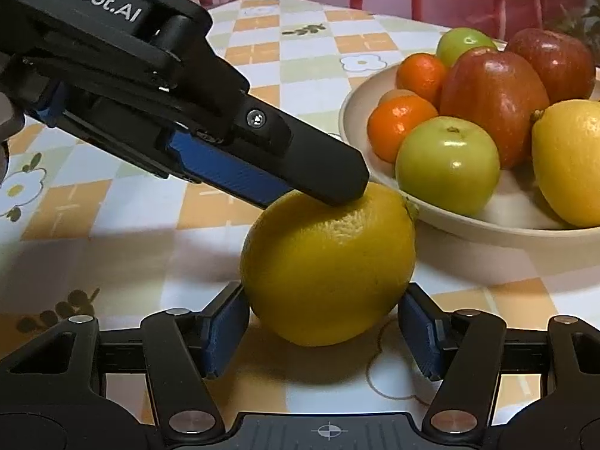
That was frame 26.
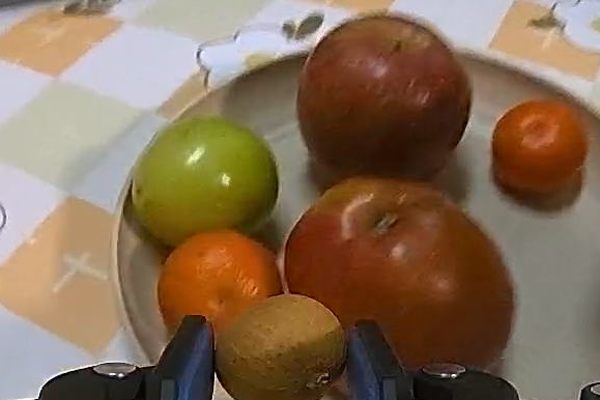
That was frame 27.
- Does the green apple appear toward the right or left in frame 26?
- Right
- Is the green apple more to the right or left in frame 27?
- Left
